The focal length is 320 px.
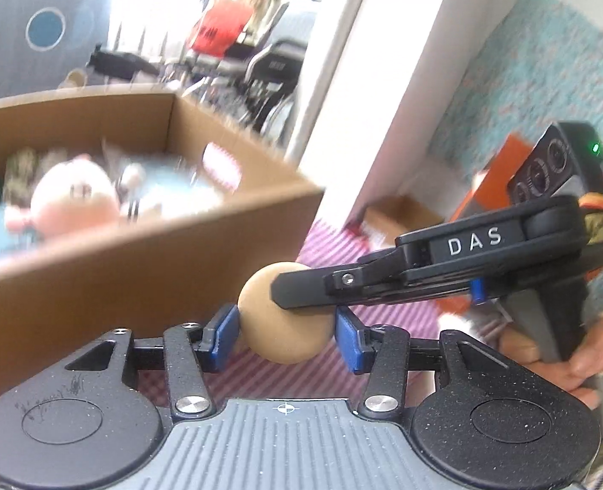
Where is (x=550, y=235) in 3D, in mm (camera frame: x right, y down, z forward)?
(87, -3, 86)

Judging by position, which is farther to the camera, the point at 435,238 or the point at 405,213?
the point at 405,213

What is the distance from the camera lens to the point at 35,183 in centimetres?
23.1

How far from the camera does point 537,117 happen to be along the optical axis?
36.82 inches

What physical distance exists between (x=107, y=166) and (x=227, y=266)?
0.203 m

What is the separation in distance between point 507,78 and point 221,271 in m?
1.347

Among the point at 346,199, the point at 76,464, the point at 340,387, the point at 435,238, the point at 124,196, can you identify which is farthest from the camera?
the point at 346,199

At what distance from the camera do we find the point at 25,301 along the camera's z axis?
110 millimetres

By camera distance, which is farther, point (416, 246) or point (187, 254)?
point (187, 254)

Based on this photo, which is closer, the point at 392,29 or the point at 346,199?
the point at 392,29

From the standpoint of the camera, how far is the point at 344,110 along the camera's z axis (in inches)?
38.59

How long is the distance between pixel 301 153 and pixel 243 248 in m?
0.980

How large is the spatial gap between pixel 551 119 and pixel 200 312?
1.370 metres

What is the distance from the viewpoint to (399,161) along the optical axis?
111.1 cm

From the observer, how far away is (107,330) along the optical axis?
0.168 m

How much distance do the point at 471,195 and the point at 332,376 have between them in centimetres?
60.4

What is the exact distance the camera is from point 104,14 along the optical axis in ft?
3.245

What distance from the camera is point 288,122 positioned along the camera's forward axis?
3.800 feet

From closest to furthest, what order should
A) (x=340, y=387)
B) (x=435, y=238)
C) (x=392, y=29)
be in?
(x=435, y=238) < (x=340, y=387) < (x=392, y=29)

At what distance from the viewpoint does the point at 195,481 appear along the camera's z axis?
0.038 meters

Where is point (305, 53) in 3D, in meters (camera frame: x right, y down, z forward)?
(0.022, -0.726, 1.061)

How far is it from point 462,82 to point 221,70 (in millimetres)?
984

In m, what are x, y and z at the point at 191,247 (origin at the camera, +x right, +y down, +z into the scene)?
(-0.066, 0.002, 0.185)
